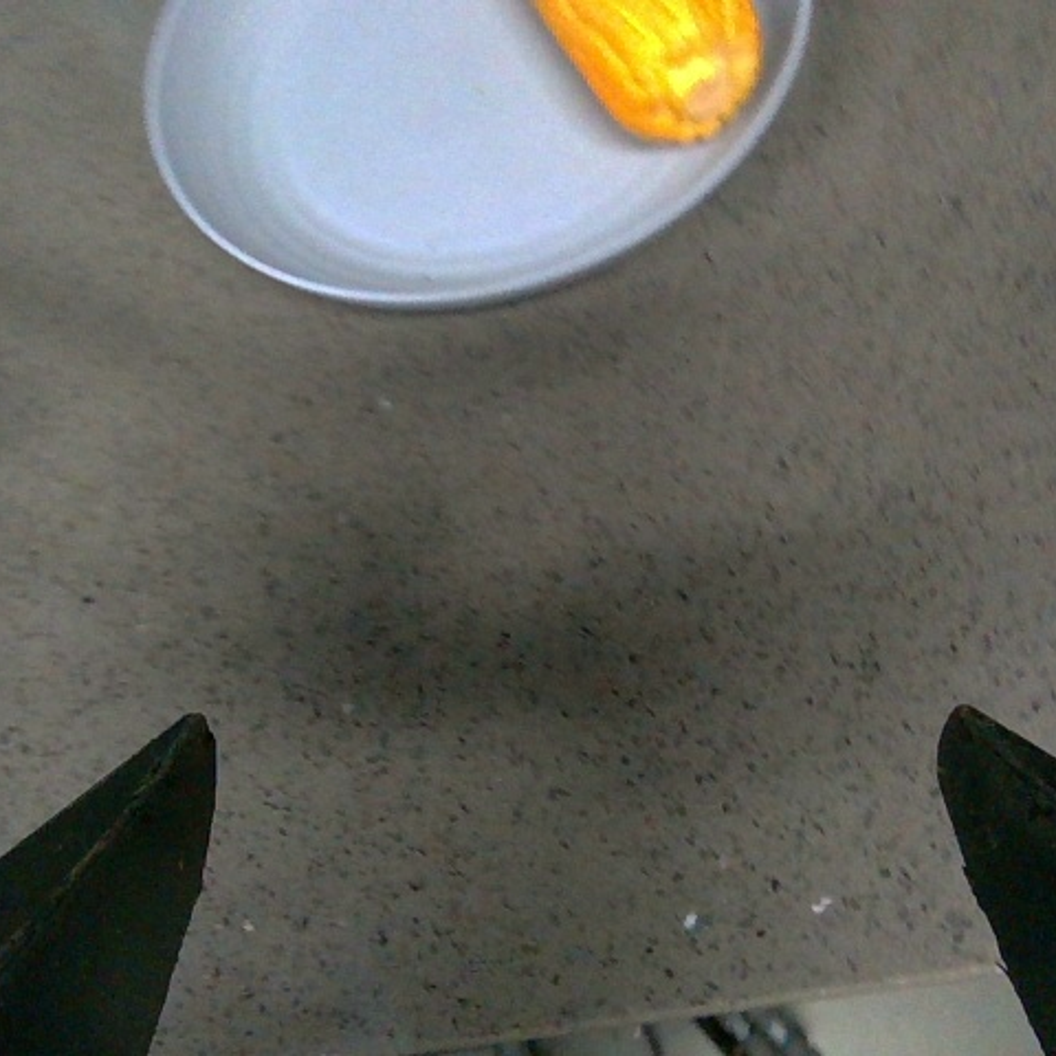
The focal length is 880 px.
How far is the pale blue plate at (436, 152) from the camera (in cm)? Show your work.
Physical span ≈ 19.3 cm
Edges: (152, 155), (746, 155)
Span in pixels = 746 − 152 = 594 px
Distance from the camera = focal length × physical span / span in pixels = 880 × 19.3 / 594 = 28.6 cm
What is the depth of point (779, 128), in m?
0.28
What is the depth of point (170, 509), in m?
0.28
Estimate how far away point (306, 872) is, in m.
0.23
